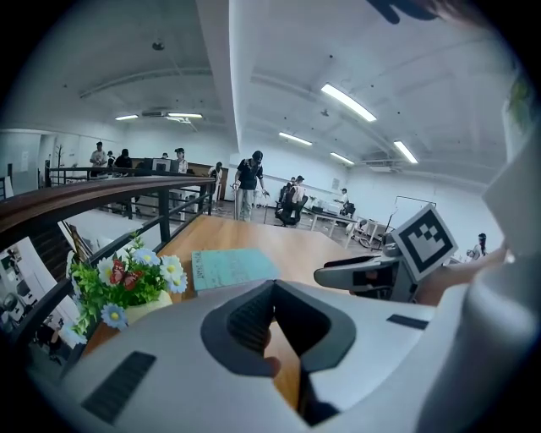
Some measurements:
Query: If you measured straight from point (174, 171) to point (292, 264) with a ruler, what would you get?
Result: Around 2.62 meters.
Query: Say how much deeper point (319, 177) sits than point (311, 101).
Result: Around 2.98 meters.
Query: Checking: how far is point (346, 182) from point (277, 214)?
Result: Around 4.90 meters.
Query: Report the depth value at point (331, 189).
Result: Around 5.53 meters.
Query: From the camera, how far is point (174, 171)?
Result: Around 1.99 meters.
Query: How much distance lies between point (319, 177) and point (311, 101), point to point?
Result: Around 3.35 meters.
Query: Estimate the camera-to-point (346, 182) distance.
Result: Around 5.62 meters.
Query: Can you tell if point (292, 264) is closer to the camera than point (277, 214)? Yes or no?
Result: Yes.
